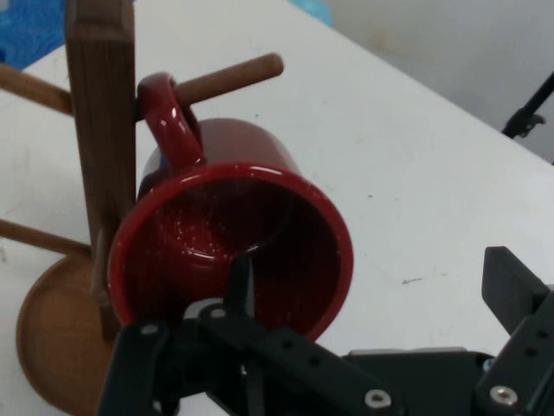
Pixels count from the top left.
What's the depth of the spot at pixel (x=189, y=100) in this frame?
roughly 0.198 meters
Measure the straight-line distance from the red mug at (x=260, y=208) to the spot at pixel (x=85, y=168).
roughly 0.100 meters
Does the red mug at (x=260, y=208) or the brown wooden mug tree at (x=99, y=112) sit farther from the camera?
the red mug
